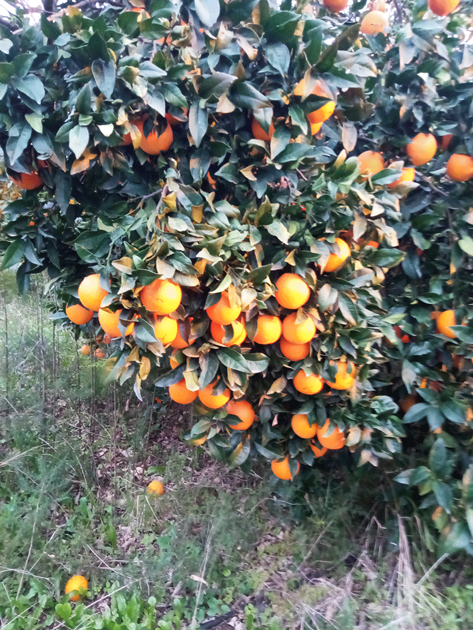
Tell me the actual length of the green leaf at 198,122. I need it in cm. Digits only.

9.0

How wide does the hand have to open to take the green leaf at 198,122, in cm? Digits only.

3.9

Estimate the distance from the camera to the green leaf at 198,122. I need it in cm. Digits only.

100.1

